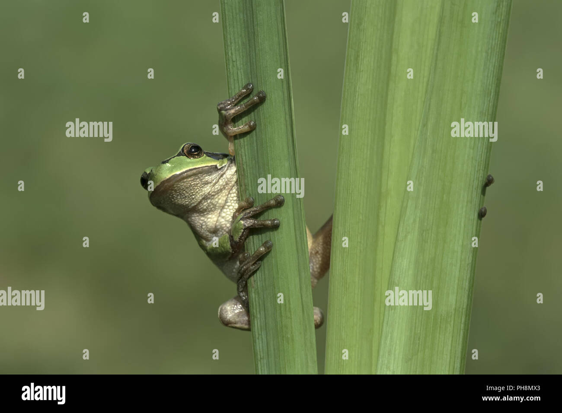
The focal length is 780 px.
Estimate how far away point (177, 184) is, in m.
0.128
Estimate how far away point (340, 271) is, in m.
0.084
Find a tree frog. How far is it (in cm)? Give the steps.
Location: (225, 209)
Edge pixels: (189, 144), (316, 326)
Size in the image = sqrt((316 - 189)^2 + (326 - 144)^2) = 222 px
Real size ≈ 3.7 cm
Distance = focal length * real size / size in the image = 780 * 3.7 / 222 = 13.0 cm
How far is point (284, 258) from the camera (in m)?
0.083
